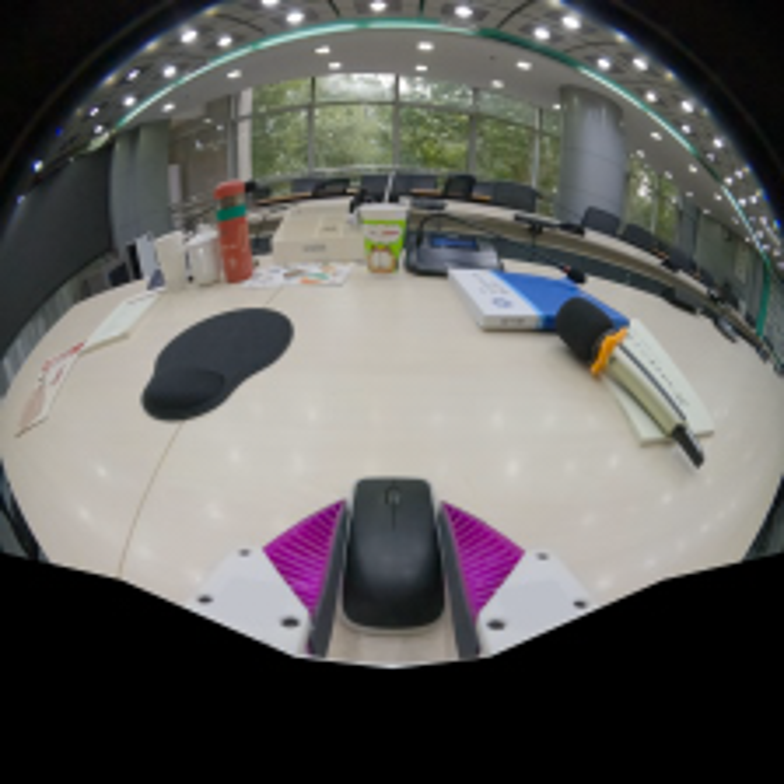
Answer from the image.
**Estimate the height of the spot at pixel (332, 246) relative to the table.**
3.5 cm

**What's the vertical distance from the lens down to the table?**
19.5 cm

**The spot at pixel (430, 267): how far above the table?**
1.7 cm

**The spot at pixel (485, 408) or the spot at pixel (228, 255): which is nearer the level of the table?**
the spot at pixel (485, 408)

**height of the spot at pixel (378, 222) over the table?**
10.9 cm

